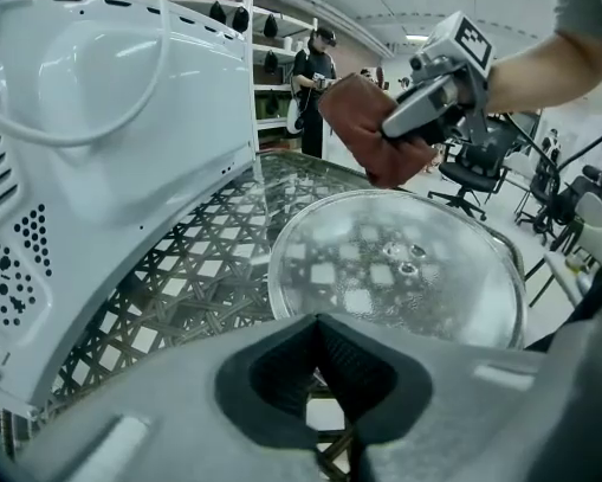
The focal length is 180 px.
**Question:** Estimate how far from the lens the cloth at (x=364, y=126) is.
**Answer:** 15.8 cm

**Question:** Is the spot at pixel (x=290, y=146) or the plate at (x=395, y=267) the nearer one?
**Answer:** The plate at (x=395, y=267)

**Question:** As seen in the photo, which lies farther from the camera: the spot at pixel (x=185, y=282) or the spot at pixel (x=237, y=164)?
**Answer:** The spot at pixel (x=237, y=164)

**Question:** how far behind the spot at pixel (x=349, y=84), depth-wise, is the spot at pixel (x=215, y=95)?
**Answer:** 2.3 cm

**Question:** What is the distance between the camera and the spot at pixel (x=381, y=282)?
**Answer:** 15.7 cm

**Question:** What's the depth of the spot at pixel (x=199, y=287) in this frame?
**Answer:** 16.3 cm

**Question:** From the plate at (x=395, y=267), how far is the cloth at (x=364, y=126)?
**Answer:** 15.2 cm

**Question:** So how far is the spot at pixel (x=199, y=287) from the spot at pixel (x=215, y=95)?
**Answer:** 21.2 cm

